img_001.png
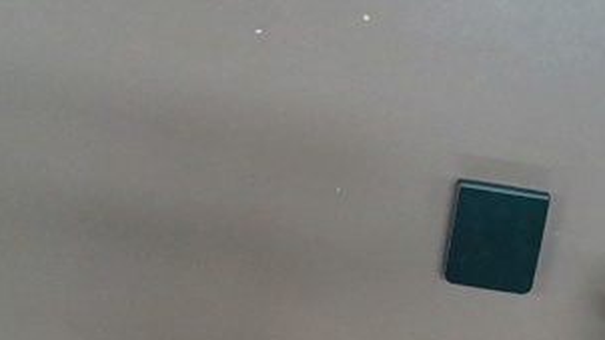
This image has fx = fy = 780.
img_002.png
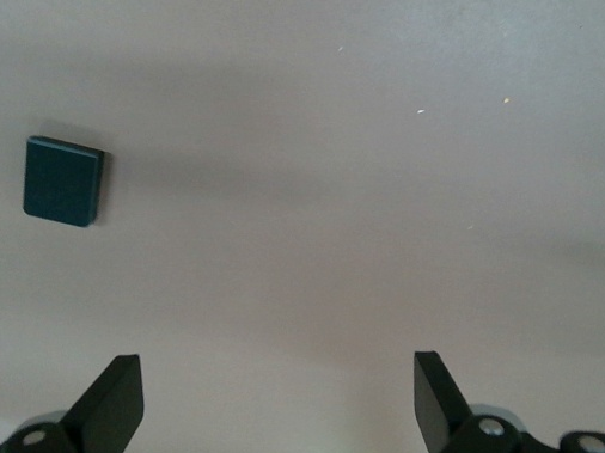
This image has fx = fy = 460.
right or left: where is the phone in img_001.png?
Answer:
right
